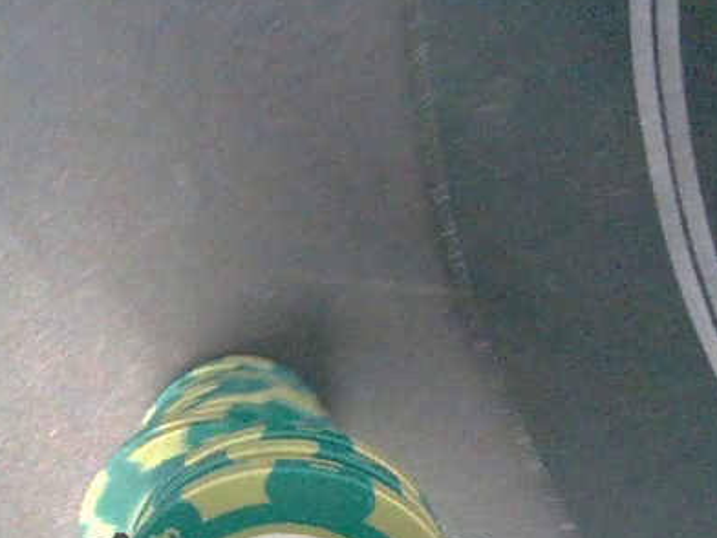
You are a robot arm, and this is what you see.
How far does the camera sit from the point at (61,240)?
Roughly 14.9 cm.

How far does the camera sit from the point at (675,370)?
Roughly 16.4 cm.

How far does the camera sit from the point at (520,454)?
Roughly 16.4 cm.

How far does the camera sit from the point at (675,354)?
Roughly 16.4 cm.

How far does the camera sit from the point at (240,403)?
Roughly 11.1 cm.

How far does the camera sit from the point at (633,32)?
Roughly 15.7 cm.

